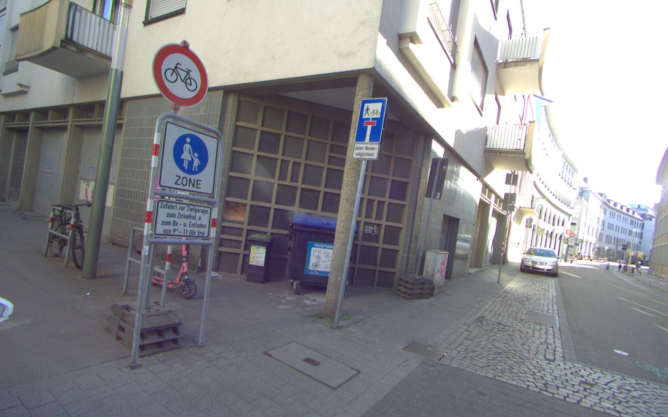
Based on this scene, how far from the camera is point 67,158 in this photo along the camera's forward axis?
1094cm

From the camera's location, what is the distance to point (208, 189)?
3.43 metres

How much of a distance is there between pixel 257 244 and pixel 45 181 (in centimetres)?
1120

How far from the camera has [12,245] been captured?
23.6ft

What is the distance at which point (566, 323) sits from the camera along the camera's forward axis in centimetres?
717

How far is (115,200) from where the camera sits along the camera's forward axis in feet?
29.0

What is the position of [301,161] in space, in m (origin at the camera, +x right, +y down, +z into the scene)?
(-0.73, -1.15, 7.30)

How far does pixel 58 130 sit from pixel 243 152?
9.86 meters

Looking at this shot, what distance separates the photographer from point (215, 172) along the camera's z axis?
3.46m

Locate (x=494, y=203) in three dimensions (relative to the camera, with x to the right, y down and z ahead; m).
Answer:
(7.62, -0.68, 16.39)

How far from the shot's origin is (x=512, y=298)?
952cm

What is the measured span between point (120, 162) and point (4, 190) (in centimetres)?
1088

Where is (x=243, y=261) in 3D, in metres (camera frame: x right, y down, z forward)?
(-1.92, 0.88, 7.14)

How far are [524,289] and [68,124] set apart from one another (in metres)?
15.9

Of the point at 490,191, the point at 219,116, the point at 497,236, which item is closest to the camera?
the point at 219,116

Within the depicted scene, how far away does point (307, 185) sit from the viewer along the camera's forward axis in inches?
291

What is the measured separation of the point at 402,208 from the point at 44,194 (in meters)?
13.3

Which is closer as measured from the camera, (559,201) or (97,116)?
(97,116)

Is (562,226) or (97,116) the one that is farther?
(562,226)

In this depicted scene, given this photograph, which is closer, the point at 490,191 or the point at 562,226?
the point at 490,191

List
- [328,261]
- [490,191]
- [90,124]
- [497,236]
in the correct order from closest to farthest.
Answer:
[328,261] < [90,124] < [490,191] < [497,236]

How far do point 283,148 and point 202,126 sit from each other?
1719mm

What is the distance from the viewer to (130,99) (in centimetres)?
893
